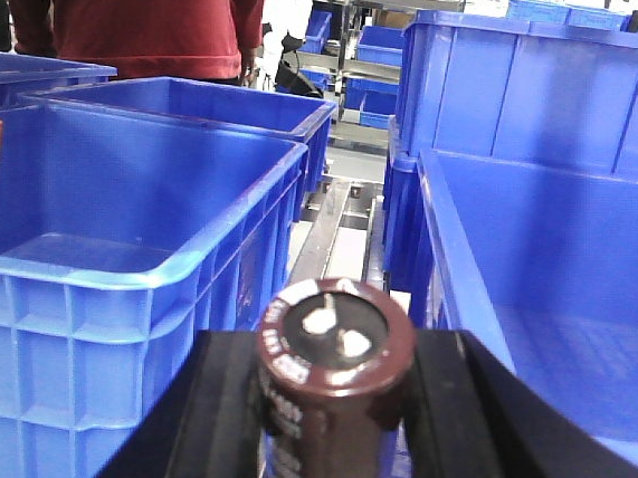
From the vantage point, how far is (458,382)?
9.6 cm

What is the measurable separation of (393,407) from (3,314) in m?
0.215

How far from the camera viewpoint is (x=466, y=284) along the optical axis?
0.275 metres

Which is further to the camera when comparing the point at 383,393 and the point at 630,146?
the point at 630,146

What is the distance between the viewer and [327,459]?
0.314ft

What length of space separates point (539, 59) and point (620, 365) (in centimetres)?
31.3

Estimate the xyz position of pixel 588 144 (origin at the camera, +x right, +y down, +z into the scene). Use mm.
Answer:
(281, -99, 574)

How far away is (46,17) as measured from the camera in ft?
4.013

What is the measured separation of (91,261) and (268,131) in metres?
0.249

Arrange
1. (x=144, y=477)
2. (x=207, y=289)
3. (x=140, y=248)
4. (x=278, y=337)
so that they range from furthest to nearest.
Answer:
1. (x=140, y=248)
2. (x=207, y=289)
3. (x=278, y=337)
4. (x=144, y=477)

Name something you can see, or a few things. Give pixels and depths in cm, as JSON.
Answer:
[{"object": "capacitor", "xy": [331, 355], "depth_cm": 9.4}]

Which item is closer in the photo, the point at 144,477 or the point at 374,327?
the point at 144,477

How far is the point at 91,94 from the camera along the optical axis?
0.821 meters

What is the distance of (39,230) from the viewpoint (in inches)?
26.33

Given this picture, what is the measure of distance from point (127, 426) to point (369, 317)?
0.209 meters

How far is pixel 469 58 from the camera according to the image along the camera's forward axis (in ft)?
1.866

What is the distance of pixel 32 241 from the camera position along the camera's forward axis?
65.8cm

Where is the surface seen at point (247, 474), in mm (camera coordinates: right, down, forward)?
(-10, 33, 79)
